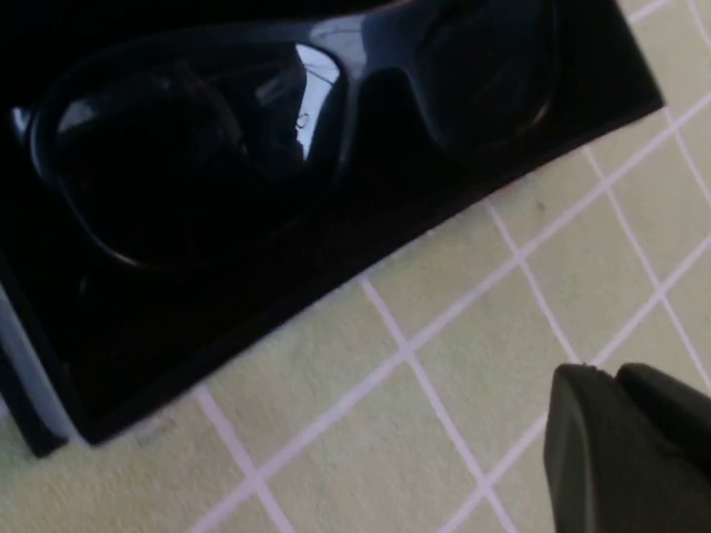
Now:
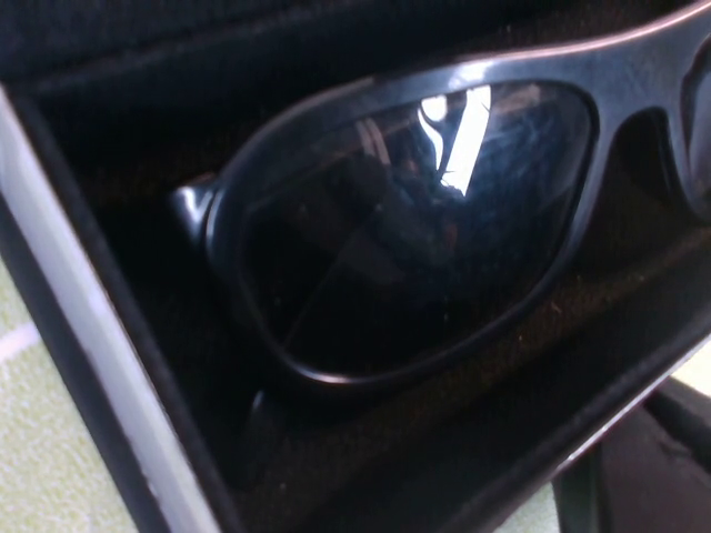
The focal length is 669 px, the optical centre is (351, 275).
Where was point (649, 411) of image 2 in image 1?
on the gripper
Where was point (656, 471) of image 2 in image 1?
on the gripper
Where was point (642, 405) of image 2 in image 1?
on the gripper
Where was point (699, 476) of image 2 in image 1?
on the gripper
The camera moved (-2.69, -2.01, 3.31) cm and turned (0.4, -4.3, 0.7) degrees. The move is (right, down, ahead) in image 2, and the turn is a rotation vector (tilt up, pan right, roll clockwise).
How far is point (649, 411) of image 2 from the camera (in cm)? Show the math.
Match in image 1: it moves with the camera, so can't triangulate
Depth by eye ≈ 9.2 cm
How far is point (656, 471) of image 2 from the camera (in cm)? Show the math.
Match in image 1: it moves with the camera, so can't triangulate
Depth by eye ≈ 7.5 cm
